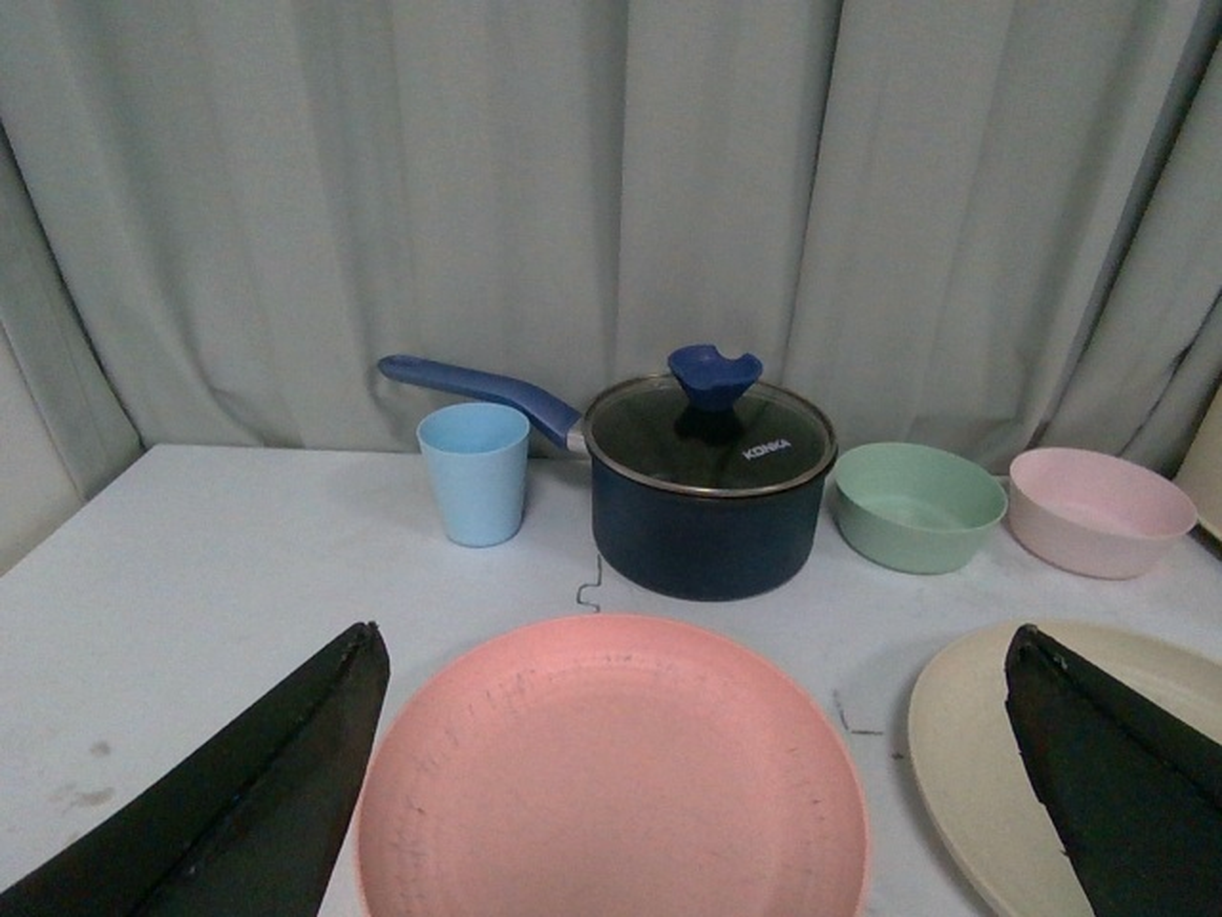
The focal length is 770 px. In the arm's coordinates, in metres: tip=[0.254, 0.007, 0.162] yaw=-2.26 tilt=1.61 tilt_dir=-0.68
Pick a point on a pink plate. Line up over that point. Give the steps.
Pink plate: at (600, 765)
Going straight down, the gripper lands: below the image
Gap right in the image ≈ -0.005 m
Gap up in the image ≈ 0.194 m
Image right, in the arm's axes = (cos(yaw), sin(yaw)) = (cos(-2.26), sin(-2.26)) = (-0.636, -0.772)
Image up, in the arm's axes = (-sin(yaw), cos(yaw)) = (0.772, -0.636)
Move = gap right * image right + gap up * image up = -0.005 * (-0.636, -0.772) + 0.194 * (0.772, -0.636) = (0.153, -0.120) m
New position = tip + move = (0.254, 0.007) + (0.153, -0.120) = (0.407, -0.113) m
Distance to move = sqrt(0.153^2 + (-0.120)^2) = 0.194 m
Lined up before the move (within 0.02 m)? 0.194 >= 0.02, so no
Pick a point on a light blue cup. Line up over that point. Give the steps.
Light blue cup: at (472, 501)
Going straight down, the gripper lands: below the image
Gap right in the image ≈ -0.096 m
Gap up in the image ≈ 0.373 m
Image right, in the arm's axes = (cos(yaw), sin(yaw)) = (cos(-2.26), sin(-2.26)) = (-0.636, -0.772)
Image up, in the arm's axes = (-sin(yaw), cos(yaw)) = (0.772, -0.636)
Move = gap right * image right + gap up * image up = -0.096 * (-0.636, -0.772) + 0.373 * (0.772, -0.636) = (0.349, -0.163) m
New position = tip + move = (0.254, 0.007) + (0.349, -0.163) = (0.603, -0.156) m
Distance to move = sqrt(0.349^2 + (-0.163)^2) = 0.385 m
Lined up before the move (within 0.02 m)? 0.385 >= 0.02, so no
